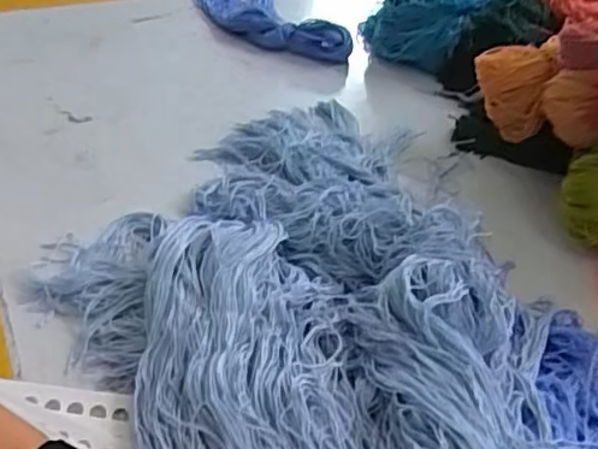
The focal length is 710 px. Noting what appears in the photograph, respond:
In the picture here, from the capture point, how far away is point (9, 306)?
0.45 m

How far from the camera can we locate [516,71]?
24.69 inches

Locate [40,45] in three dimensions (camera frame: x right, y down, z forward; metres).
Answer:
(-0.273, -0.190, 0.726)

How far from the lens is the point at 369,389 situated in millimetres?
402

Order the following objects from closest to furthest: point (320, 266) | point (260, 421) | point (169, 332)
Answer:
point (260, 421) < point (169, 332) < point (320, 266)

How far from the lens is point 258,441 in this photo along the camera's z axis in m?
0.37

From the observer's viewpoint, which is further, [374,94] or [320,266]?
[374,94]

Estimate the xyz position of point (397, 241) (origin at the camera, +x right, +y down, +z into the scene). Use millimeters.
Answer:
(66, 11, 493)

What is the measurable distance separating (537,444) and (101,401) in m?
0.24

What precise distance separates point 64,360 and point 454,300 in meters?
0.24

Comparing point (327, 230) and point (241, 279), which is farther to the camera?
point (327, 230)

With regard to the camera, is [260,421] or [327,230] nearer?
[260,421]

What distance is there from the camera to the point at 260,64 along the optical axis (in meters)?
0.73

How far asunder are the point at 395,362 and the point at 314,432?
0.211 feet

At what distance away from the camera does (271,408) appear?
385 millimetres

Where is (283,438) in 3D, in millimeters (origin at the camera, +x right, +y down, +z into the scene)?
(-9, 112, 371)

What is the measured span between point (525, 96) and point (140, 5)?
0.43 m

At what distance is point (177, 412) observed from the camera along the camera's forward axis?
38.9 centimetres

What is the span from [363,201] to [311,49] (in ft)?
0.93

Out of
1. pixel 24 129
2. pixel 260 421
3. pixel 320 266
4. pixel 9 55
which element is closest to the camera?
pixel 260 421

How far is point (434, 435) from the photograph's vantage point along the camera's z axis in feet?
1.21

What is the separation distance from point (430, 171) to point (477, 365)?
24.9 centimetres

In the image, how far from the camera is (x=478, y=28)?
2.401ft
